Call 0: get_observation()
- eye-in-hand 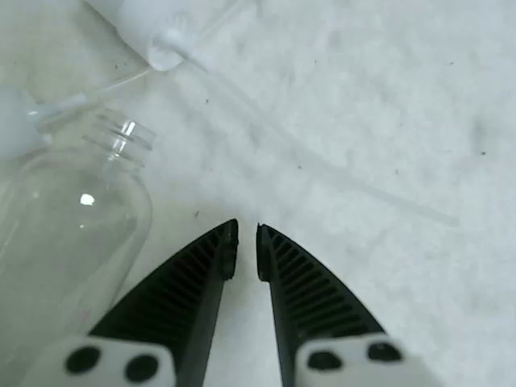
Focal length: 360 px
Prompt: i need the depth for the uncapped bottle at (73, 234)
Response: Approximately 135 mm

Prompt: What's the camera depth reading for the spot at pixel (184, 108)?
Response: Approximately 144 mm

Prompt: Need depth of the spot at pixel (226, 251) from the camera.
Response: Approximately 121 mm

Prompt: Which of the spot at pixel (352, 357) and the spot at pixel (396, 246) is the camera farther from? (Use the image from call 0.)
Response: The spot at pixel (396, 246)

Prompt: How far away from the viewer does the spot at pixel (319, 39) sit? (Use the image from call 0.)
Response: Approximately 146 mm

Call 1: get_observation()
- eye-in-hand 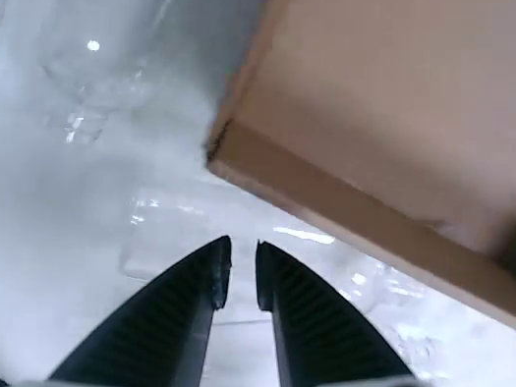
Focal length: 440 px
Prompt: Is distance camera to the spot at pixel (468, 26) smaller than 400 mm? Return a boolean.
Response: True

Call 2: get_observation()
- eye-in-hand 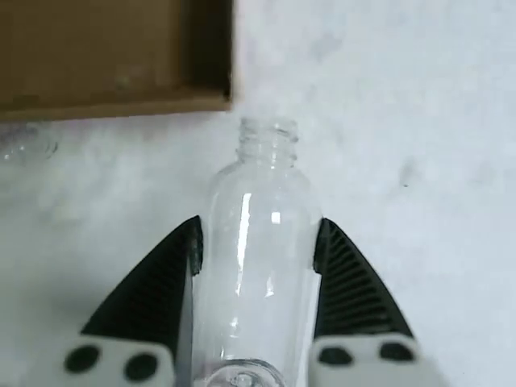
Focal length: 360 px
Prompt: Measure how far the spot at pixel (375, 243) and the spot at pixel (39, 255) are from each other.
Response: Approximately 197 mm

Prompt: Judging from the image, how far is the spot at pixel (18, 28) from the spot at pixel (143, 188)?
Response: Approximately 94 mm

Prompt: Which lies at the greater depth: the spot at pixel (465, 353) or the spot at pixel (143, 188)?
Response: The spot at pixel (465, 353)

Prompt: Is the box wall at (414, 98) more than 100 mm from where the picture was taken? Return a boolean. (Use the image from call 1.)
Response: True

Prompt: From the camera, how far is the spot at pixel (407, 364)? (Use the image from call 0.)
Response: Approximately 71 mm

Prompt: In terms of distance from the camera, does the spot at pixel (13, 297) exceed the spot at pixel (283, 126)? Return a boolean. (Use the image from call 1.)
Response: True

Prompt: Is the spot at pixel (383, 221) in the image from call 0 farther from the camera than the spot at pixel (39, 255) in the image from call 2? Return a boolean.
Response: False

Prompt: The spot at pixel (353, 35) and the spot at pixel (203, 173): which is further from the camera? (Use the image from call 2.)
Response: The spot at pixel (203, 173)

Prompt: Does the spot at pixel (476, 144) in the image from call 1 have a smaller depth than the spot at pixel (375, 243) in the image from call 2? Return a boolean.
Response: True

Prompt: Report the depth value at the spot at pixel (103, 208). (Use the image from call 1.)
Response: Approximately 187 mm

